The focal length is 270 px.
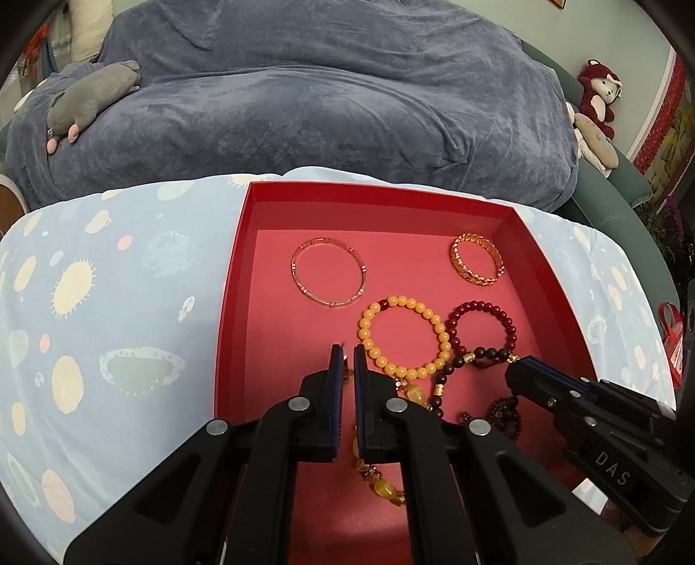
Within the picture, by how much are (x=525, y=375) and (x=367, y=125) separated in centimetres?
64.1

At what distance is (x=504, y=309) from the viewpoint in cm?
20.6

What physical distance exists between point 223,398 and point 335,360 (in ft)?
0.179

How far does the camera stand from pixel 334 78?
63.4 centimetres

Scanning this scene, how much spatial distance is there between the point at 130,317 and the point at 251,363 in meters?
0.105

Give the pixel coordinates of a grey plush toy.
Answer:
(87, 100)

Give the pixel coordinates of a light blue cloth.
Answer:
(109, 313)

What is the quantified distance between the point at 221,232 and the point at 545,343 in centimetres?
29.3

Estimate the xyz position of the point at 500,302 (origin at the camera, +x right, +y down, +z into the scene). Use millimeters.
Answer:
(134, 18, 209)

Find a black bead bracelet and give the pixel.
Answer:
(456, 370)

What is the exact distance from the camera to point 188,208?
21.6 cm

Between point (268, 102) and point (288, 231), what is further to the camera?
point (268, 102)

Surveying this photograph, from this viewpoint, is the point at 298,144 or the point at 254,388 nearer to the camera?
the point at 254,388

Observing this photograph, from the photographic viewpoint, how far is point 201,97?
519 millimetres

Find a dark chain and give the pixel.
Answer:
[504,413]

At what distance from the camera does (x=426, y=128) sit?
612mm

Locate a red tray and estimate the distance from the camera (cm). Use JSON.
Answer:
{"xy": [235, 278], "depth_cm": 14.0}

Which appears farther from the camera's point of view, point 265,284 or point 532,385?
point 265,284

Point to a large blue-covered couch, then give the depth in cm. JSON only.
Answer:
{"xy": [326, 87], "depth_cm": 58.2}

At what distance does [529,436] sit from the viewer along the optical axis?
0.142 m

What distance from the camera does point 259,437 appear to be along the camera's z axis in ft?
0.204

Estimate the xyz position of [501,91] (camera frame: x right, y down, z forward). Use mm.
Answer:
(612, -765, 734)

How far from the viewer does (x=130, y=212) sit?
0.670 ft
